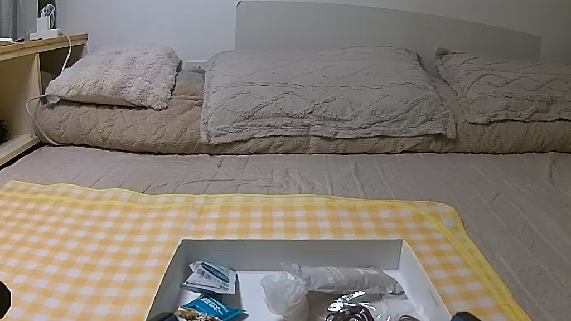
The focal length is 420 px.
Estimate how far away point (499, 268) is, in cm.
60.6
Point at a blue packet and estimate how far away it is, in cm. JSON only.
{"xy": [220, 309], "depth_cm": 47.1}
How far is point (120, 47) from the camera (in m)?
1.135
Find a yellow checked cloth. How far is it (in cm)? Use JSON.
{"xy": [86, 233], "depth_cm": 64.9}
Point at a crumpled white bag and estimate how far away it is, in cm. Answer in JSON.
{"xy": [287, 300], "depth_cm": 45.7}
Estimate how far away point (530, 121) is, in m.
1.144
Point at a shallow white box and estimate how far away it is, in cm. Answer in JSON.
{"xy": [423, 291], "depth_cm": 50.3}
